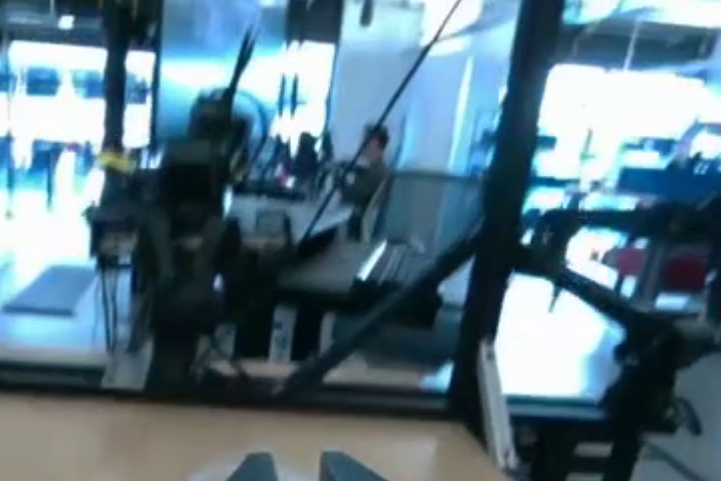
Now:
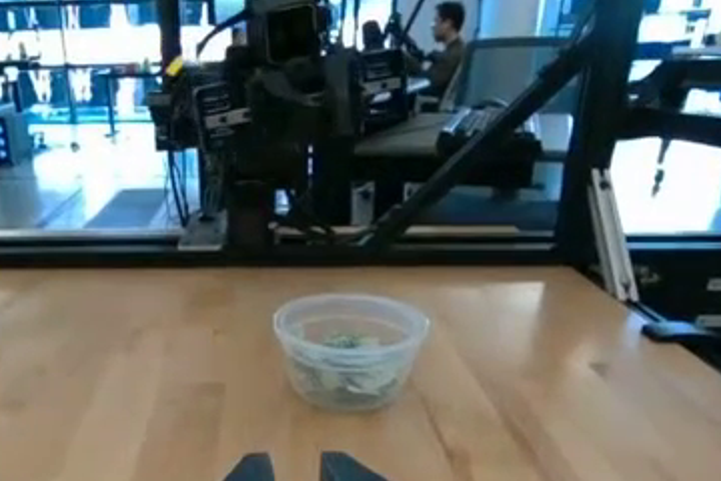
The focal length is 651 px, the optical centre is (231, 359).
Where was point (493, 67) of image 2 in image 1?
[410, 197]
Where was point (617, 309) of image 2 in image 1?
[498, 477]
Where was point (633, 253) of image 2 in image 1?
[513, 419]
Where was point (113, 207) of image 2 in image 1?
[41, 283]
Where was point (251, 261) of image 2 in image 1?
[173, 399]
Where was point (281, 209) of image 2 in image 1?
[202, 354]
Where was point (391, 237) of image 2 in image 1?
[304, 387]
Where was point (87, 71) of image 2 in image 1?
[29, 142]
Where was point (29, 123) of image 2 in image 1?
out of view
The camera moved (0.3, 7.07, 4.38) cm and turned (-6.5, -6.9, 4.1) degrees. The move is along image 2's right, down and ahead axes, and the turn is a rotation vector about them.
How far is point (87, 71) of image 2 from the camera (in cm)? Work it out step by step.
In image 1: (29, 142)
Lens distortion: small
With the camera's turn undone = (29, 142) rotated by (6.5, 6.9, -4.1) degrees = (88, 77)
Parallax in y = 77 - 71 = 6 px, too small to triangulate
Estimated depth ≈ 408.6 cm
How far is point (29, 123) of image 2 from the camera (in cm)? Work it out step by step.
In image 1: out of view, so can't triangulate
Estimated depth ≈ 425.2 cm
